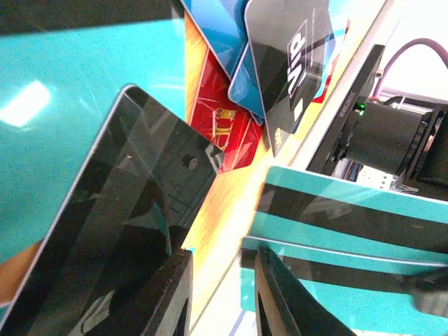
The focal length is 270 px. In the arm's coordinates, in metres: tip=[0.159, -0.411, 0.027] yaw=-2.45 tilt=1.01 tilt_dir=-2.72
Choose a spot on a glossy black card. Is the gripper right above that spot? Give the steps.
Glossy black card: at (133, 203)
Going straight down, the gripper lands at: (186, 240)
Error right in the image ≈ -0.017 m
Error up in the image ≈ 0.036 m
Image right, in the arm's axes = (cos(yaw), sin(yaw)) = (cos(-2.45), sin(-2.45)) = (-0.770, -0.638)
Image up, in the arm's axes = (-sin(yaw), cos(yaw)) = (0.638, -0.770)
Move = error right × image right + error up × image up = -0.017 × (-0.770, -0.638) + 0.036 × (0.638, -0.770) = (0.036, -0.017) m
New position = tip + move = (0.159, -0.411) + (0.036, -0.017) = (0.195, -0.428) m
Length of the move = √(0.036² + (-0.017)²) = 0.040 m
Lined up (within 0.02 m)? 0.040 ≥ 0.02, so no
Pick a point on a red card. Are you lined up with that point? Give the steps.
Red card: at (222, 122)
Going straight down, the gripper lands at: (186, 240)
Error right in the image ≈ 0.022 m
Error up in the image ≈ 0.040 m
Image right, in the arm's axes = (cos(yaw), sin(yaw)) = (cos(-2.45), sin(-2.45)) = (-0.770, -0.638)
Image up, in the arm's axes = (-sin(yaw), cos(yaw)) = (0.638, -0.770)
Move = error right × image right + error up × image up = 0.022 × (-0.770, -0.638) + 0.040 × (0.638, -0.770) = (0.009, -0.045) m
New position = tip + move = (0.159, -0.411) + (0.009, -0.045) = (0.168, -0.456) m
Length of the move = √(0.009² + (-0.045)²) = 0.046 m
Lined up (within 0.02 m)? 0.046 ≥ 0.02, so no
